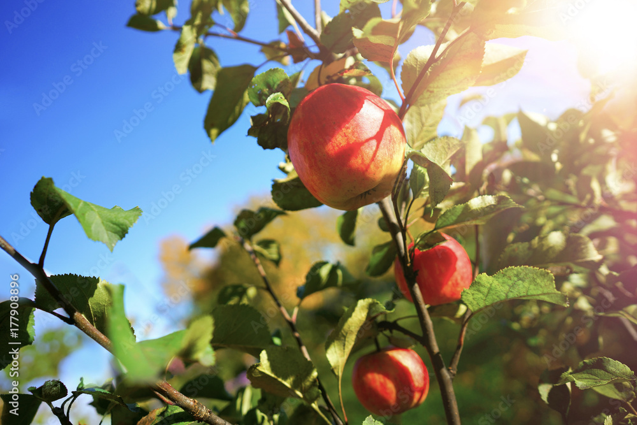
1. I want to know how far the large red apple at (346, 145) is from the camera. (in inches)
About 10.8 inches.
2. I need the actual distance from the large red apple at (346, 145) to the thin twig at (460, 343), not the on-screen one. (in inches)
About 7.0 inches.
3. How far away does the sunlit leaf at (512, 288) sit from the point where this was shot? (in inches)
About 11.0 inches.
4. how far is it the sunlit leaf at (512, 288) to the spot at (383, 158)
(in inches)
About 4.8 inches.
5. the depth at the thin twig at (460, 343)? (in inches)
About 12.6 inches.
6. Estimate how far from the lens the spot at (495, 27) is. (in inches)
About 10.3 inches.
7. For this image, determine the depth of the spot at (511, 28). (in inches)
About 10.2 inches.
